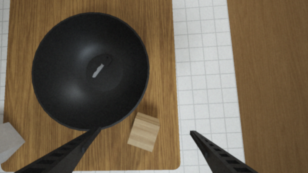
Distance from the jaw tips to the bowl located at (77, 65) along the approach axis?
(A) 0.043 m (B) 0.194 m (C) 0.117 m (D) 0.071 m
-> (C)
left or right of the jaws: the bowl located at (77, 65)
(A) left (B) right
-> (A)
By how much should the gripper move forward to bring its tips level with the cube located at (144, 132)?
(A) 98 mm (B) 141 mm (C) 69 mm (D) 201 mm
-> (C)
